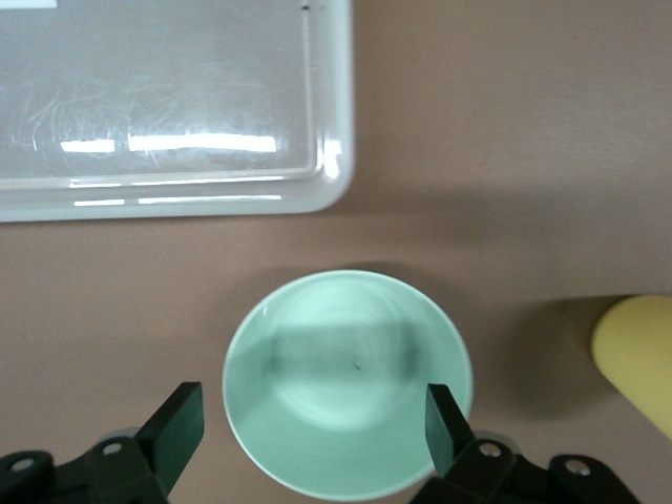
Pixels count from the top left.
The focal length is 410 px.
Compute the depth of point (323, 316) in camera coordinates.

23.2 centimeters

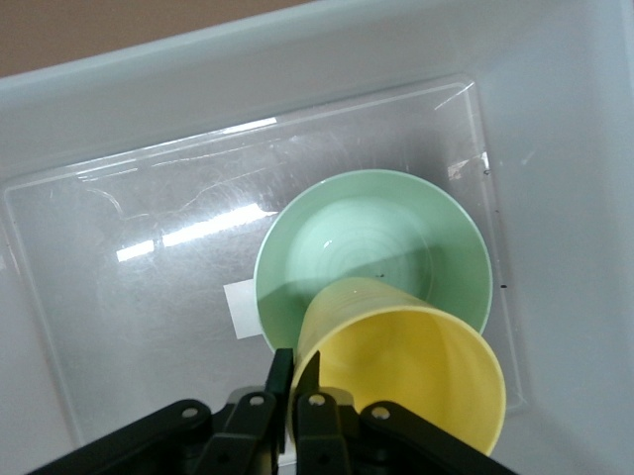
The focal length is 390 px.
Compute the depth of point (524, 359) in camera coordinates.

24.7 centimeters

